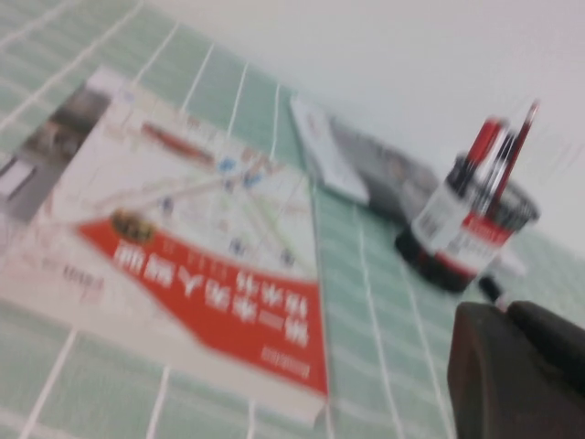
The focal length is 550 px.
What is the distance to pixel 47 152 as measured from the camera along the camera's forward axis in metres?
0.361

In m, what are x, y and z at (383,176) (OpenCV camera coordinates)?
(0.116, -0.060, 0.660)

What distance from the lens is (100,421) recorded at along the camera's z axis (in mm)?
242

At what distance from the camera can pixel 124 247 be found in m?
0.306

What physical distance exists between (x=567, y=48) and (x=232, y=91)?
16.92 inches

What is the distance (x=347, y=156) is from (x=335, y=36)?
17.9 centimetres

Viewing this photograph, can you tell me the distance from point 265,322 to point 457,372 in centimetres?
21.2

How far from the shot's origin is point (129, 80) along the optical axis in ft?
1.669

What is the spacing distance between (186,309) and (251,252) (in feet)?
0.272

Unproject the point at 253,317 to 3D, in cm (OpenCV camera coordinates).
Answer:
(-1.9, 5.3, 31.8)

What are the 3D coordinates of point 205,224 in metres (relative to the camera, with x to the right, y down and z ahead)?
(-0.053, -0.001, 0.363)

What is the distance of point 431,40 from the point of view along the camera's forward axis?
713mm

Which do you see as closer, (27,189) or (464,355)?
(464,355)

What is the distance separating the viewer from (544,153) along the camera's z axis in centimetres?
78.4

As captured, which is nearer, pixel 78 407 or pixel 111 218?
pixel 78 407

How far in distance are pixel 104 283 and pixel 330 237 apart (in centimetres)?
24.1

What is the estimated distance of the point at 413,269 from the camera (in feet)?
1.705

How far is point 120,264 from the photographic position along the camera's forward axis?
11.57 inches

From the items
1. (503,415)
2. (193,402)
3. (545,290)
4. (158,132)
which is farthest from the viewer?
(545,290)

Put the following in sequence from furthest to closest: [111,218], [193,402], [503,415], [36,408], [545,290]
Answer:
[545,290], [111,218], [193,402], [36,408], [503,415]

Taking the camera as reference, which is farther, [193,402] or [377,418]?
[377,418]

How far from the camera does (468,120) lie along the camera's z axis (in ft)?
2.515

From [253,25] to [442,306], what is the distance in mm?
437
